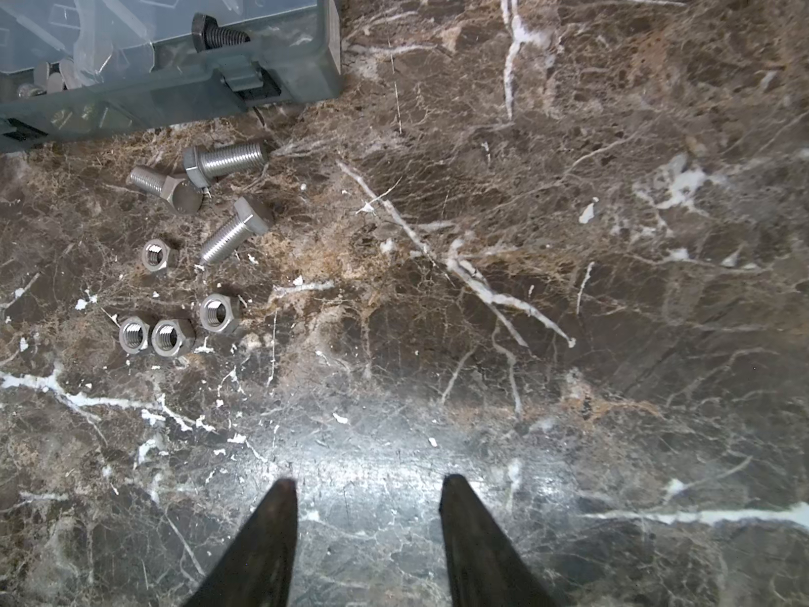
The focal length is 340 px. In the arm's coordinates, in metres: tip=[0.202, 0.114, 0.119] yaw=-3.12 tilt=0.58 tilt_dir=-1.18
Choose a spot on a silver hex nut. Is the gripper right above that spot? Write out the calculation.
Silver hex nut: at (220, 317)
Going straight down, the gripper lands at: (413, 406)
Offset right in the picture ≈ -0.131 m
Offset up in the picture ≈ 0.049 m
Picture right, in the arm's axes = (cos(yaw), sin(yaw)) = (cos(-3.12), sin(-3.12)) = (-1.000, -0.022)
Picture up, in the arm's axes = (-sin(yaw), cos(yaw)) = (0.022, -1.000)
Move = offset right × picture right + offset up × picture up = -0.131 × (-1.000, -0.022) + 0.049 × (0.022, -1.000) = (0.132, -0.046) m
Goal = tip + move = (0.202, 0.114) + (0.132, -0.046) = (0.334, 0.068) m
Distance to move = √(0.132² + (-0.046)²) = 0.140 m
Lined up (within 0.02 m)? 0.140 ≥ 0.02, so no
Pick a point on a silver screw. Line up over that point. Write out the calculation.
Silver screw: at (251, 222)
Going straight down, the gripper lands at: (413, 406)
Offset right in the picture ≈ -0.097 m
Offset up in the picture ≈ 0.102 m
Picture right, in the arm's axes = (cos(yaw), sin(yaw)) = (cos(-3.12), sin(-3.12)) = (-1.000, -0.022)
Picture up, in the arm's axes = (-sin(yaw), cos(yaw)) = (0.022, -1.000)
Move = offset right × picture right + offset up × picture up = -0.097 × (-1.000, -0.022) + 0.102 × (0.022, -1.000) = (0.099, -0.100) m
Goal = tip + move = (0.202, 0.114) + (0.099, -0.100) = (0.301, 0.014) m
Distance to move = √(0.099² + (-0.100)²) = 0.141 m
Lined up before the move (within 0.02 m)? 0.141 ≥ 0.02, so no
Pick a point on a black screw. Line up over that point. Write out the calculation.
Black screw: at (210, 36)
Going straight down, the gripper lands at: (413, 406)
Offset right in the picture ≈ -0.129 m
Offset up in the picture ≈ 0.219 m
Picture right, in the arm's axes = (cos(yaw), sin(yaw)) = (cos(-3.12), sin(-3.12)) = (-1.000, -0.022)
Picture up, in the arm's axes = (-sin(yaw), cos(yaw)) = (0.022, -1.000)
Move = offset right × picture right + offset up × picture up = -0.129 × (-1.000, -0.022) + 0.219 × (0.022, -1.000) = (0.134, -0.216) m
Goal = tip + move = (0.202, 0.114) + (0.134, -0.216) = (0.336, -0.102) m
Distance to move = √(0.134² + (-0.216)²) = 0.254 m
Lined up before the move (within 0.02 m)? 0.254 ≥ 0.02, so no
